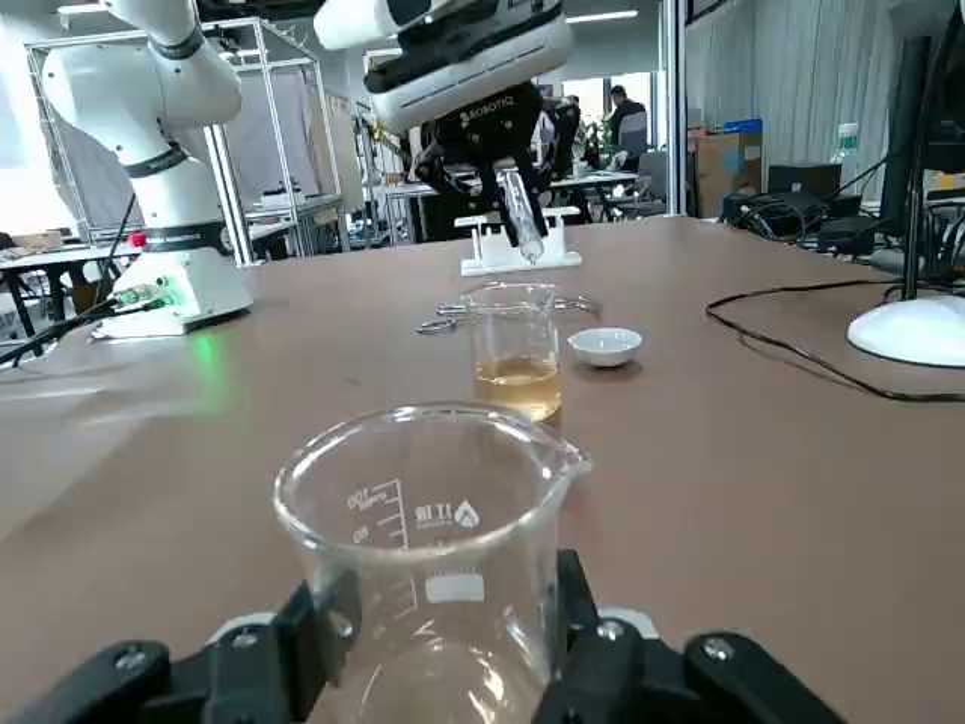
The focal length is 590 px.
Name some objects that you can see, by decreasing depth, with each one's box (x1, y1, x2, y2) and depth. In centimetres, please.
black box: [767, 163, 841, 199], 127.3 cm
white plastic stand: [455, 207, 582, 276], 107.3 cm
metal tongs: [416, 296, 602, 335], 80.2 cm
white ceramic dish: [568, 327, 642, 368], 55.0 cm
white plastic stand: [847, 296, 965, 368], 49.7 cm

